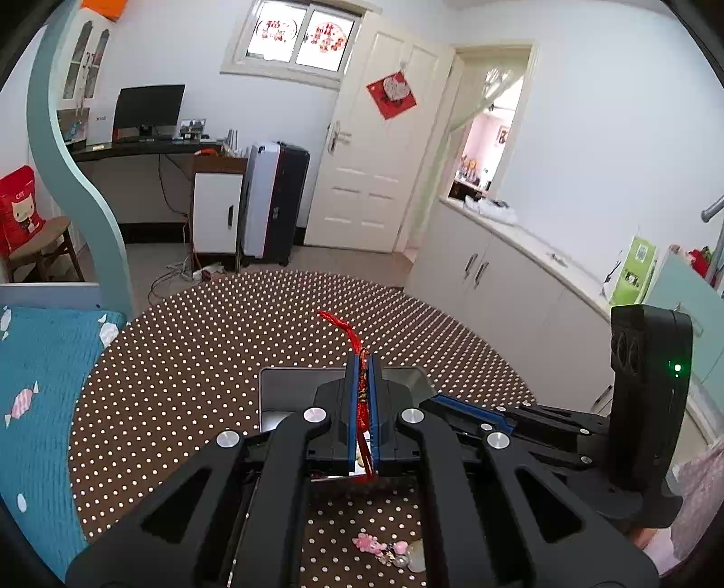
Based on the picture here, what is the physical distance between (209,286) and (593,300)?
989 mm

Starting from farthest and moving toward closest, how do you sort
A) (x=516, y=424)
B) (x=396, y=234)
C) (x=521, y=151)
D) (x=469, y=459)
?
(x=396, y=234) → (x=521, y=151) → (x=516, y=424) → (x=469, y=459)

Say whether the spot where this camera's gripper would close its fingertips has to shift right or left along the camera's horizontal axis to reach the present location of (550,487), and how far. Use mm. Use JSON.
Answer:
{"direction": "right", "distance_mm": 46}

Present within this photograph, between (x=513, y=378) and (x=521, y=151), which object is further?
(x=521, y=151)

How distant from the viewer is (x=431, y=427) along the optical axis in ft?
0.239

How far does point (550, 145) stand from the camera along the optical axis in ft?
3.622

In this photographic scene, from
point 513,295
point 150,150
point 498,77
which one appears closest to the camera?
point 513,295

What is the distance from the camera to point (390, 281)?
2117mm

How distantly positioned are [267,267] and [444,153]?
174.2 centimetres

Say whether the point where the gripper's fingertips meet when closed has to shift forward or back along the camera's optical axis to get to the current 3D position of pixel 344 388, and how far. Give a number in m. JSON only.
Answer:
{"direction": "back", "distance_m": 0.037}

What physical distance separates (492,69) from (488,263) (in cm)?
179.4

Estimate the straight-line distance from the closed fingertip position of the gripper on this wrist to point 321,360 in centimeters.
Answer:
19.3

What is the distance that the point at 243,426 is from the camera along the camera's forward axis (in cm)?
21.2

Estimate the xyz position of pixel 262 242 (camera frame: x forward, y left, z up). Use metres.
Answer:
(1.687, 0.643, 0.317)

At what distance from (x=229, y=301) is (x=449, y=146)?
2.410m

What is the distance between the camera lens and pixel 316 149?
6.142 feet

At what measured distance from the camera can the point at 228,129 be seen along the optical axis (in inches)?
60.16

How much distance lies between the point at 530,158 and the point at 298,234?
69.87 inches

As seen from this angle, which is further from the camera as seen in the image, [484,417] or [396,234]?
[396,234]

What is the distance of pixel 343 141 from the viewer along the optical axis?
1830 millimetres

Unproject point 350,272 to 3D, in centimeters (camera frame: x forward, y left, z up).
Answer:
(207.6, 8.9, 14.5)

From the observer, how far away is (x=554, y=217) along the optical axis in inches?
45.50

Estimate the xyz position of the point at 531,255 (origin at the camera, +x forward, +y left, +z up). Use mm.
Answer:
(864, -605, 130)

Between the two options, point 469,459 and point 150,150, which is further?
point 150,150

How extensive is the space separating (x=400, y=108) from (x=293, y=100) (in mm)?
811

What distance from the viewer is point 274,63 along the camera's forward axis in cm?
140.0

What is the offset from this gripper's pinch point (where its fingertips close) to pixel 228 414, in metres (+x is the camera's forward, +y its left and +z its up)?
(0.086, 0.123, -0.079)
